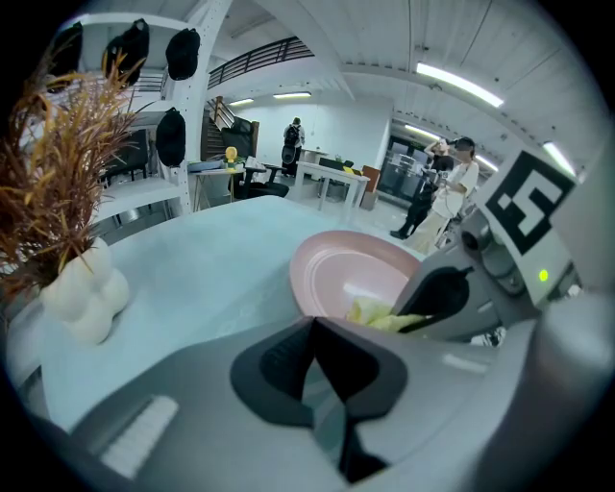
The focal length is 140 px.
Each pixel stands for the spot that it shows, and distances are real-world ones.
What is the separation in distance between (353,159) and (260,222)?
386.2 centimetres

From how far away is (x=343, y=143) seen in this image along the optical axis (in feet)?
10.529

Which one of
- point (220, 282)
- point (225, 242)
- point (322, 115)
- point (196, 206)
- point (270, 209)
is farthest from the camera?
point (322, 115)

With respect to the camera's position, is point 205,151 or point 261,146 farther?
point 261,146

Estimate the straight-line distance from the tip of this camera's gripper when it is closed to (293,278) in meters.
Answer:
0.052

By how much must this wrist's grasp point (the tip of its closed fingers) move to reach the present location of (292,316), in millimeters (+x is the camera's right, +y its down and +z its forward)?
(-30, 28, 45)

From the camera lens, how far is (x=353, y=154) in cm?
325.0

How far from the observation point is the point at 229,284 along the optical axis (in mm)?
166

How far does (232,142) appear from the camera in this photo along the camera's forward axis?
3.661ft

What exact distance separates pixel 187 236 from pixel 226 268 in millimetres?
118

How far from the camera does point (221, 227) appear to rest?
0.263 m

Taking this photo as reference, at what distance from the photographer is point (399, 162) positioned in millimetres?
4110

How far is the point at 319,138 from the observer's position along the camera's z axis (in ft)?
10.990

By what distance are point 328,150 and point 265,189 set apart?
117.26 inches

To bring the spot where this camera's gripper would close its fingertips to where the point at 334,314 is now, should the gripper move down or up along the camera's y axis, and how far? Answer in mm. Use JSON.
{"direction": "down", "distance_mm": 25}

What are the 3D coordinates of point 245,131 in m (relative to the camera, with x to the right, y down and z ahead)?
(-0.704, -1.216, 1.224)

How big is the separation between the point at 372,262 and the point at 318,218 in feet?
0.653

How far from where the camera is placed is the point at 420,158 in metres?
3.774

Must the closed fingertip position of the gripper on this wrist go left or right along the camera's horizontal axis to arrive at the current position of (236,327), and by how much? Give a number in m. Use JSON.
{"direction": "left", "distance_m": 0.085}

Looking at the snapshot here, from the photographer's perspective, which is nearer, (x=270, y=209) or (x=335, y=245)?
(x=335, y=245)

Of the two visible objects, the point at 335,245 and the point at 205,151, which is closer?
the point at 335,245

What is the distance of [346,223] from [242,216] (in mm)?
276

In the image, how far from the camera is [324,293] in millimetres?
173

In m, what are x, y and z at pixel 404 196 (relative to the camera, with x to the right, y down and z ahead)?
(3.251, -1.737, 4.484)

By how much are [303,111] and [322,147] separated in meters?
1.219

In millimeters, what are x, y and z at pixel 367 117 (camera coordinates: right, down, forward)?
(1355, -3126, 2726)

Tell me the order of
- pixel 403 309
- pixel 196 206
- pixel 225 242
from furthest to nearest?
pixel 196 206, pixel 225 242, pixel 403 309
